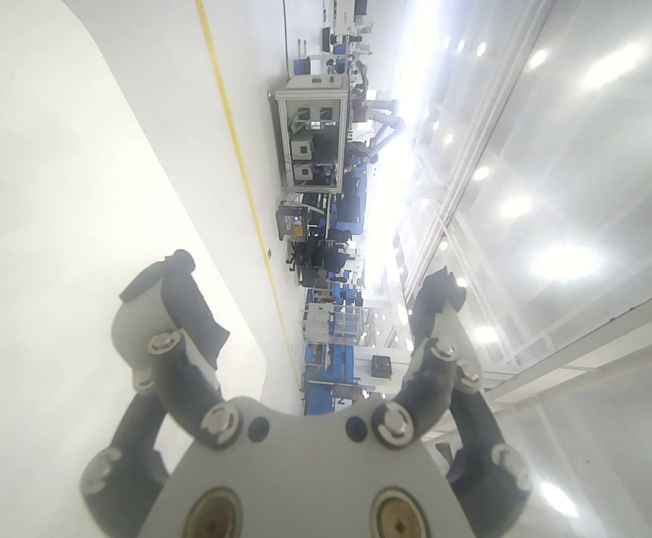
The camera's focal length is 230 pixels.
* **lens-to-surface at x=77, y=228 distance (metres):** 0.22
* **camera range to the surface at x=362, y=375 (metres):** 6.38
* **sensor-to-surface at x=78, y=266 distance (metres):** 0.23
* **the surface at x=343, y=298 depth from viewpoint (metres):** 6.56
